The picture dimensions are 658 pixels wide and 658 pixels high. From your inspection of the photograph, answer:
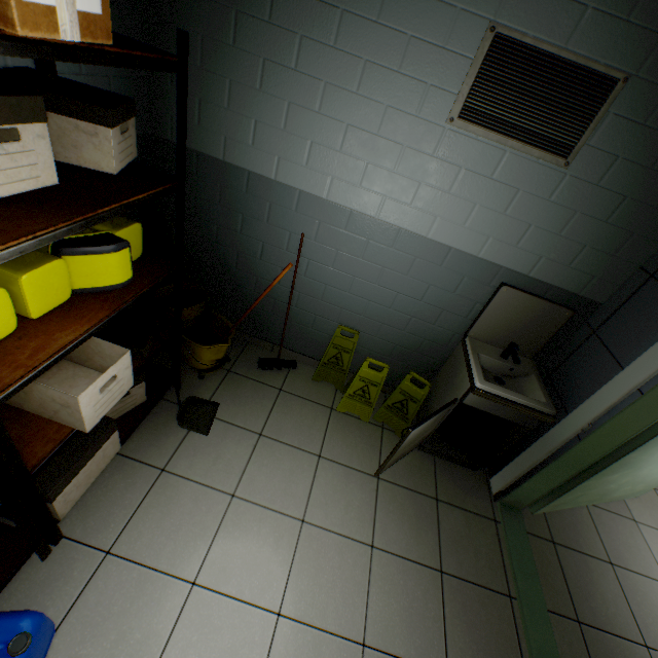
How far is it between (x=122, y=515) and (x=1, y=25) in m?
2.22

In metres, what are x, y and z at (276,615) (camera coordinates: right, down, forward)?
(-0.29, 1.58, 1.81)

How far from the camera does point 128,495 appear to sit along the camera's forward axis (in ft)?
6.70

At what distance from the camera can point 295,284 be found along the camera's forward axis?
2873 mm

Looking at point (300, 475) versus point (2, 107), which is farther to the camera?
point (300, 475)

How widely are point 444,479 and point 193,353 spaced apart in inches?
92.6

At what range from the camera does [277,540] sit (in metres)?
2.09

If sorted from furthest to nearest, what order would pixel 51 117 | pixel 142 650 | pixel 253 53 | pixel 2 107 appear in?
pixel 253 53 → pixel 142 650 → pixel 51 117 → pixel 2 107

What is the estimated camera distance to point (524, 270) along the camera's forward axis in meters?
2.41

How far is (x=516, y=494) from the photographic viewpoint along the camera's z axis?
2.65m

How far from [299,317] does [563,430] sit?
2234 millimetres

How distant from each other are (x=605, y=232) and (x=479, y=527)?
2307 mm

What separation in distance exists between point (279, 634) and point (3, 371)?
1.83 m

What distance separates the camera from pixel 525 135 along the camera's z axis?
6.42 feet

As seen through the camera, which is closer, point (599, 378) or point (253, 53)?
point (253, 53)

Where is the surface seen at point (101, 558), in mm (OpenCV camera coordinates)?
(-1234, 1245, 1782)

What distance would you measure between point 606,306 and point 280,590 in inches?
114

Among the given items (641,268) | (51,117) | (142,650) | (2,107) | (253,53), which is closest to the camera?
(2,107)

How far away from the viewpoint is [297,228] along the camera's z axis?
258 cm

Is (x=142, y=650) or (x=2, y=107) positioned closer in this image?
(x=2, y=107)

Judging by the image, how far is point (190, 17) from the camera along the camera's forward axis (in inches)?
77.6

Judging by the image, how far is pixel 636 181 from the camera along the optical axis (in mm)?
1984

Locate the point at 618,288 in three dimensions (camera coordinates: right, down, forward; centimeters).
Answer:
(207, -29, 235)
